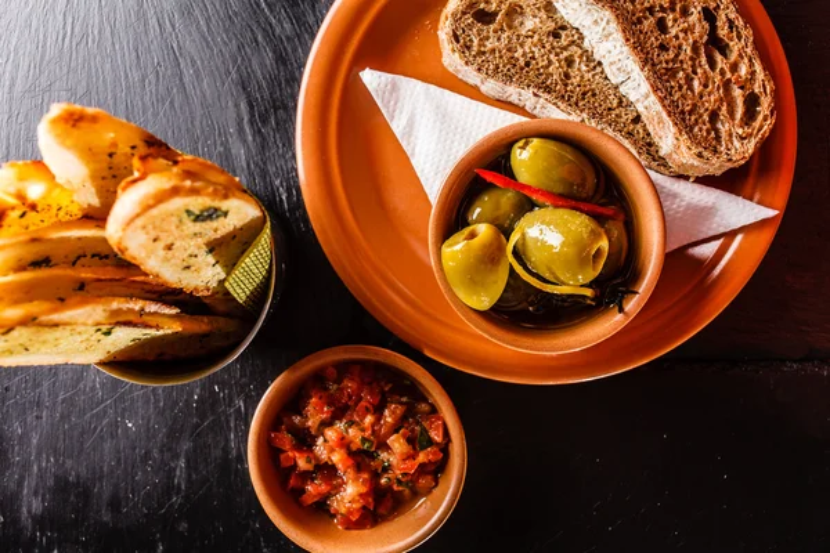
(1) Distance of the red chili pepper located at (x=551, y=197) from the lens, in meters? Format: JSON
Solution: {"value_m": 0.510}
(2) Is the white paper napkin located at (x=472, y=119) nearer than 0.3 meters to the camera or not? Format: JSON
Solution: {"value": false}
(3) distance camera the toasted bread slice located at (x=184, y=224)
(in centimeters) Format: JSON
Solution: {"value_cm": 43.1}
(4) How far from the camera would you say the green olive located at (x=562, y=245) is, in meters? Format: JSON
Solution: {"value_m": 0.493}
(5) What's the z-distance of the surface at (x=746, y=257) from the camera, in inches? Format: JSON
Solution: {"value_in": 22.0}
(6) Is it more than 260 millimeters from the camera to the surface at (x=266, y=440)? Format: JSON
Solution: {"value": true}
